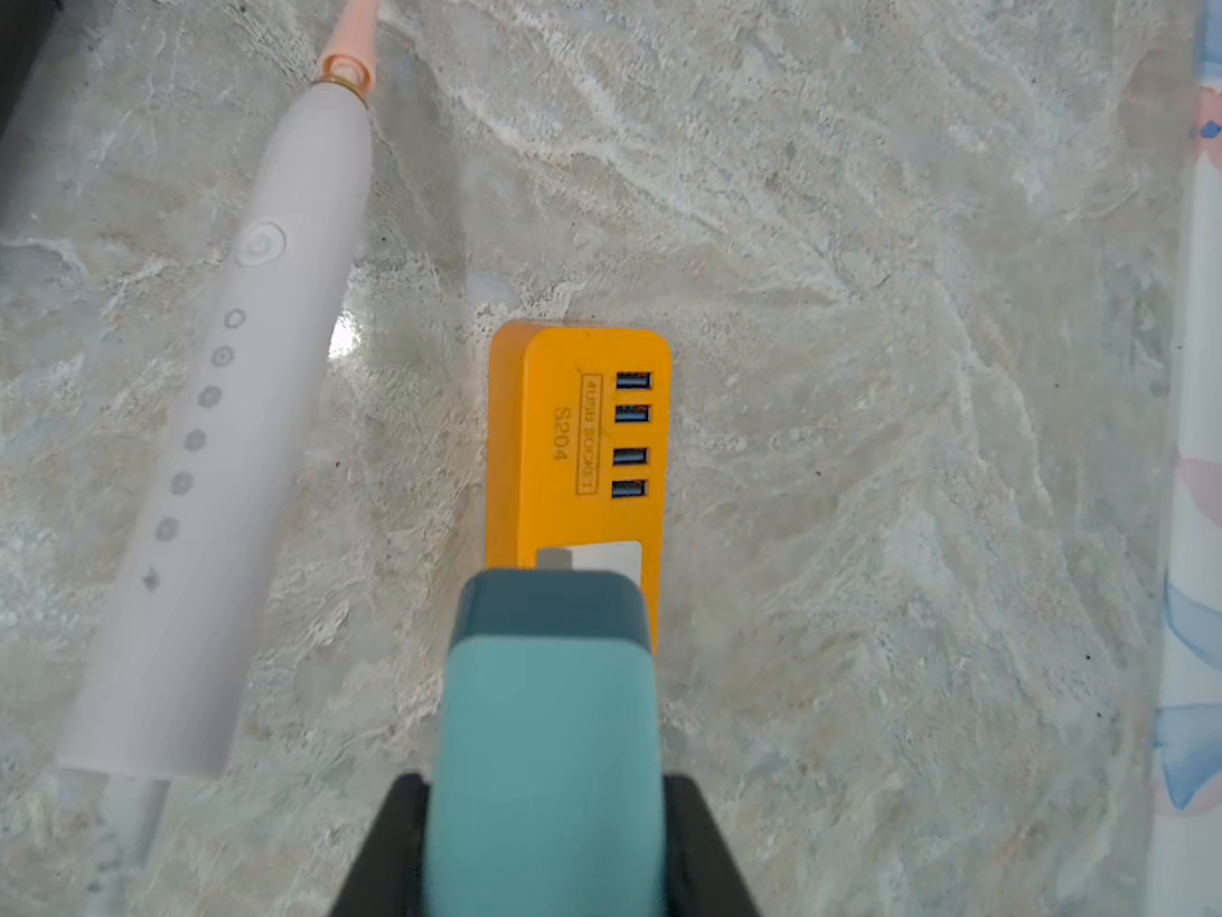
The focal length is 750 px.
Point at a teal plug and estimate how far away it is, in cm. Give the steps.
Pixel: (544, 842)
Endpoints: (426, 814), (663, 814)
Apparent size = 663 - 426 = 237 px
True size: about 2.5 cm
Depth = focal length * true size / apparent size = 750 * 2.5 / 237 = 7.9 cm
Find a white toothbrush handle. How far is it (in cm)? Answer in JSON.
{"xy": [282, 272], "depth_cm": 16.1}
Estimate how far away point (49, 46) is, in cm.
19.0
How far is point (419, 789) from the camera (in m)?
0.091
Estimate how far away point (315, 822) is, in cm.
23.7
